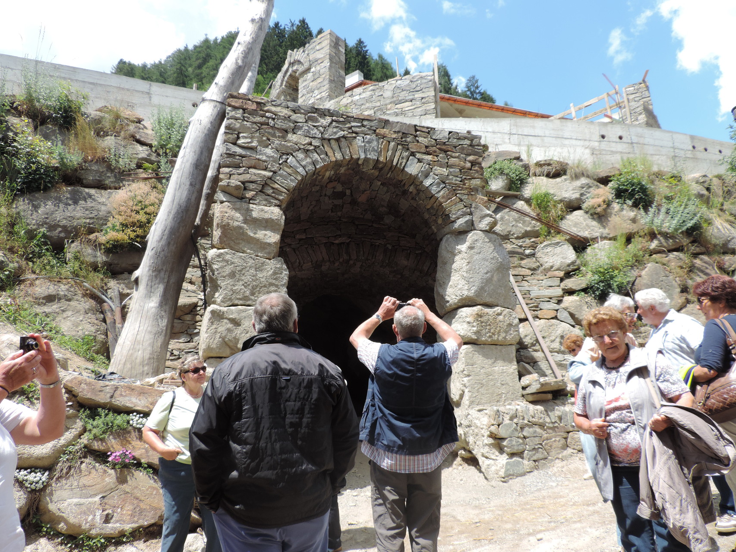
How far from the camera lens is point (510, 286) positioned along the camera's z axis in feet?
14.8

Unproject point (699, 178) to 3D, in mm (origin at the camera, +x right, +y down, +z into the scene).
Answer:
(6597, -1944, 8738)

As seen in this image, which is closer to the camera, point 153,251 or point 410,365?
point 410,365

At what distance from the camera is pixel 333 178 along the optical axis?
15.9 ft

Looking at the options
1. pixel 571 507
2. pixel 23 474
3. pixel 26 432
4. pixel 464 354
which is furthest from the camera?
pixel 464 354

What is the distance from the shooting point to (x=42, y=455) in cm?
278

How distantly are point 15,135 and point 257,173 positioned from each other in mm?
4931

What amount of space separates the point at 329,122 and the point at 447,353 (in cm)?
289

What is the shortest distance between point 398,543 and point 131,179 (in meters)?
6.62

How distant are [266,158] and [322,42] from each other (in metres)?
11.6

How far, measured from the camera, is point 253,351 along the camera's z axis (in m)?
1.74

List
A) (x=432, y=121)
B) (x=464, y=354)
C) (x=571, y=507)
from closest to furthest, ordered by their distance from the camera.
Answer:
(x=571, y=507), (x=464, y=354), (x=432, y=121)

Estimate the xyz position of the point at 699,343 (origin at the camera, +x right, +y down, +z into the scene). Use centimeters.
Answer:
(181, 37, 240)

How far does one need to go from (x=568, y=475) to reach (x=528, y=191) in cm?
529

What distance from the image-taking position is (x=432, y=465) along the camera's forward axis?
2.27 m

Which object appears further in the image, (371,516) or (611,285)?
(611,285)

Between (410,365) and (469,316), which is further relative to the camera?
(469,316)

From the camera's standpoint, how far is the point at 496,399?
4.27 m

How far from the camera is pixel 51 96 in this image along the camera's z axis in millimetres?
7150

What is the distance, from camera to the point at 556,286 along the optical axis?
6.92 metres

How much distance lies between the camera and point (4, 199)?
579 cm

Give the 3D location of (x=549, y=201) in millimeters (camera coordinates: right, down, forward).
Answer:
(3215, -1324, 7775)

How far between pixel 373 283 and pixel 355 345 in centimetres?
448
